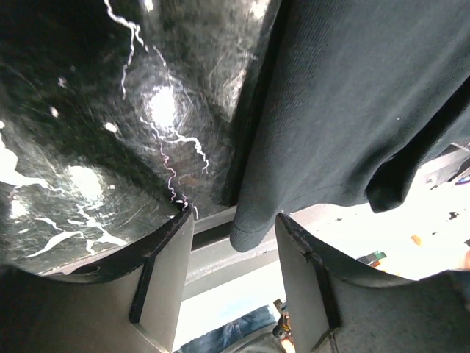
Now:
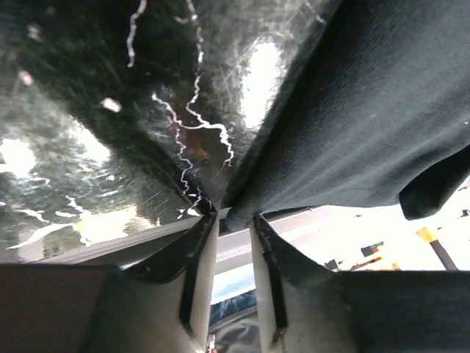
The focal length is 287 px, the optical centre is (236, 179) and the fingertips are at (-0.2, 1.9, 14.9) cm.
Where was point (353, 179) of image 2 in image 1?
[323, 178]
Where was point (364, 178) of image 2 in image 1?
[333, 176]
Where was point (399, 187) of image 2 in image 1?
[363, 183]
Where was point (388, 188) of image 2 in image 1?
[355, 185]
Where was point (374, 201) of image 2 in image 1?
[347, 198]
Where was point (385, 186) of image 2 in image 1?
[352, 182]
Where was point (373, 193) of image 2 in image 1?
[344, 189]
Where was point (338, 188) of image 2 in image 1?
[314, 188]
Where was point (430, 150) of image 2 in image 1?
[380, 147]
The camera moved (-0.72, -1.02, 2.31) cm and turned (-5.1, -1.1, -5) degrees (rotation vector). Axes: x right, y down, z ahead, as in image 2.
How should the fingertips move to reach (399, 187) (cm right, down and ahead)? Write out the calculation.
Same point in image 1: (363, 183)
Lens distortion: small
Without the rotation = (363, 183) rotated by (5.1, 1.1, 5) degrees = (370, 169)
Shift in x = 370 − 399 = -29 px
Pixels from centre = 370 − 236 = 134 px
Depth = (focal length × move right − pixels from centre × move ahead) / shift = (287 × (-0.72) − 134 × 2.31) / (-29) = (-206.64 − 309.54) / (-29) = -516.18 / (-29) = 17.8 cm
Right of the camera = (x − centre x) × depth / focal length = (399 − 236) × 17.8 / 287 = 10.1 cm
Down from the camera = (y − centre y) × depth / focal length = (187 − 179) × 17.8 / 287 = 0.5 cm
From the fingertips = (right, down, depth) − fingertips = (10.1, 0.5, 17.8) − (-0.2, 1.9, 14.9) = (10.3, -1.4, 2.9) cm
Between the fingers? no
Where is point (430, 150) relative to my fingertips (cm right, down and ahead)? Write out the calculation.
Same point in image 1: (380, 147)
Lens distortion: small
Without the rotation = (380, 147) rotated by (5.1, 1.1, 5) degrees = (392, 134)
Shift in x = 392 − 430 = -38 px
Pixels from centre = 392 − 236 = 156 px
Depth = (focal length × move right − pixels from centre × move ahead) / shift = (287 × (-0.72) − 156 × 2.31) / (-38) = (-206.64 − 360.36) / (-38) = -567 / (-38) = 14.9 cm
Right of the camera = (x − centre x) × depth / focal length = (430 − 236) × 14.9 / 287 = 10.1 cm
Down from the camera = (y − centre y) × depth / focal length = (150 − 179) × 14.9 / 287 = -1.5 cm
From the fingertips = (right, down, depth) − fingertips = (10.1, -1.5, 14.9) − (-0.2, 1.9, 14.9) = (10.3, -3.4, 0.0) cm
Between the fingers? no
